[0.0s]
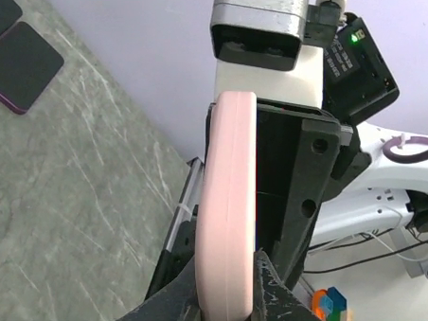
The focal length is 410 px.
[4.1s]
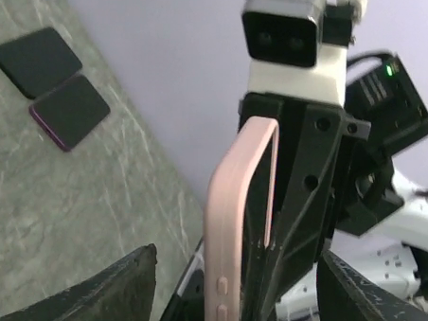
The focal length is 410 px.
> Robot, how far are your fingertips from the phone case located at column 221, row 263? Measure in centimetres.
2.1
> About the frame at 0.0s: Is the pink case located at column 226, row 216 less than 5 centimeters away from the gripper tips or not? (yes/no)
no
